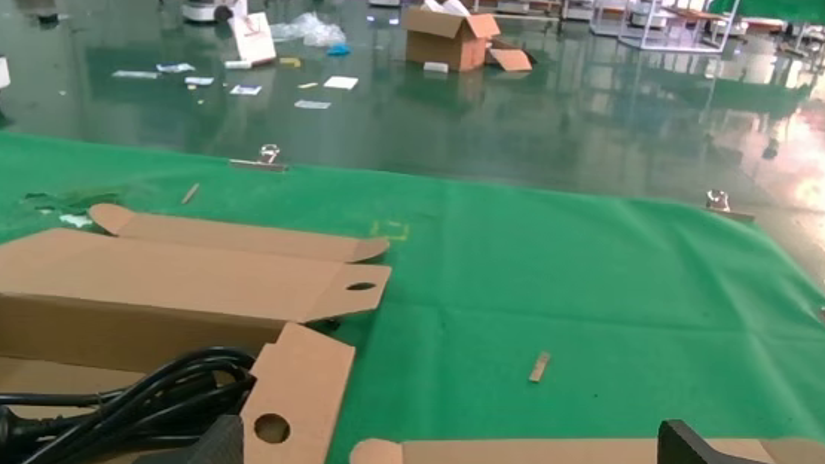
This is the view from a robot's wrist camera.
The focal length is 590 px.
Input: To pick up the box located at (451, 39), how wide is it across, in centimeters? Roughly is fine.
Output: I'd say 34cm.
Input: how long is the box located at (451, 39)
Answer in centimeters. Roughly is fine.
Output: Probably 55cm.
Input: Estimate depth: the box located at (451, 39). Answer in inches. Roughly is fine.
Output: I'd estimate 158in.
